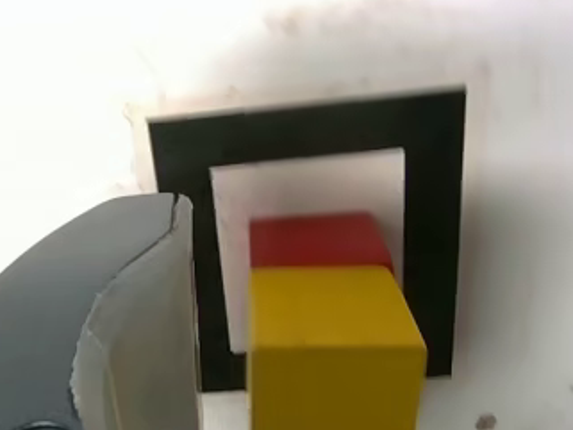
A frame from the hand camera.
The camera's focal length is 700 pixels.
> Is it the case that the red cube at (322, 241) lies farther from the camera than the yellow cube at (334, 370)?
Yes
> Please compute the straight-line distance between the yellow cube at (334, 370) and the red cube at (322, 241).
~58 mm
> Out of point (309, 300) and point (509, 68), which one is the farther away?
Point (509, 68)
